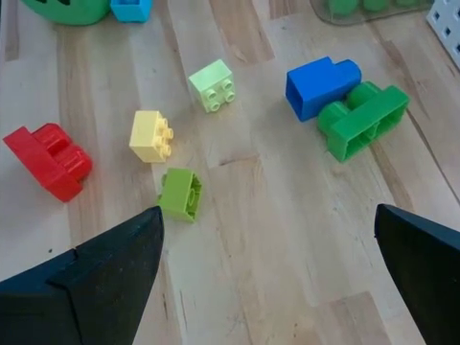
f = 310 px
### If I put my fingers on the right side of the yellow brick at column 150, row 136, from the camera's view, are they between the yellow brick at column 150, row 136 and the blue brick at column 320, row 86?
yes

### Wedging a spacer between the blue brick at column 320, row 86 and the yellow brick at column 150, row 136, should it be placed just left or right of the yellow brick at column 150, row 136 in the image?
right

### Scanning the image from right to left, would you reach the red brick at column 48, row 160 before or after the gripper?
after

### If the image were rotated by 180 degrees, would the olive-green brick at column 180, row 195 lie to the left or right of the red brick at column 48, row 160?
left

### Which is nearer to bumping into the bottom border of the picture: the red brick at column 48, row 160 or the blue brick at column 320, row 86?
the red brick

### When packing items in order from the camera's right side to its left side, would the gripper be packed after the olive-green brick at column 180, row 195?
no

